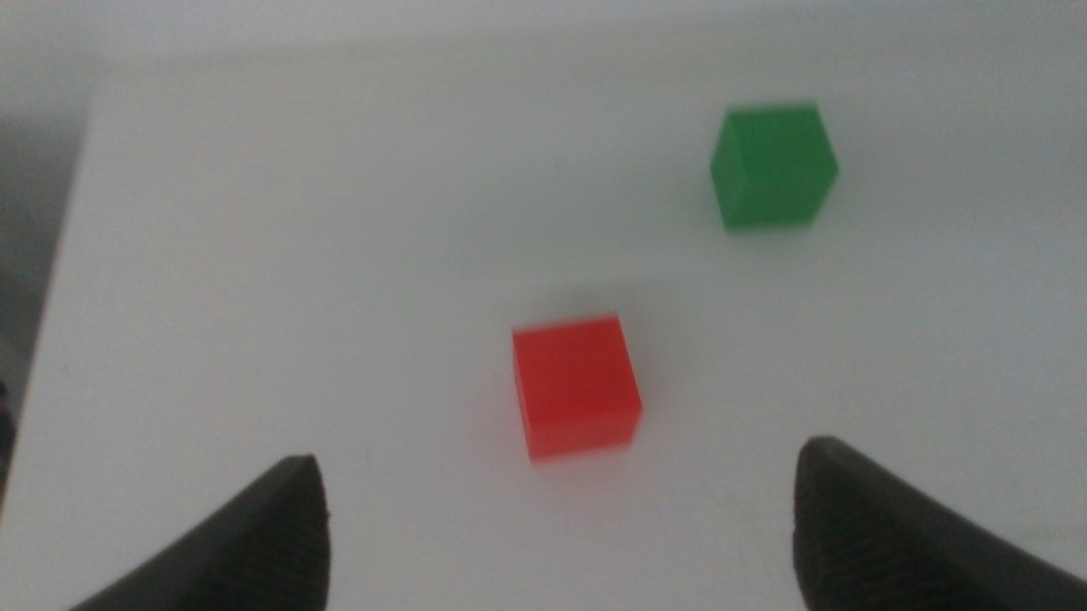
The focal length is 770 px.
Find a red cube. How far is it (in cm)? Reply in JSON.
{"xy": [578, 389], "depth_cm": 33.2}
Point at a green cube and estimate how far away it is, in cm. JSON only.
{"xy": [773, 165], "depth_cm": 40.6}
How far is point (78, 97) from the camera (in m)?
0.53
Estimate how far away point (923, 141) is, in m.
0.48
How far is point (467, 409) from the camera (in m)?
0.38
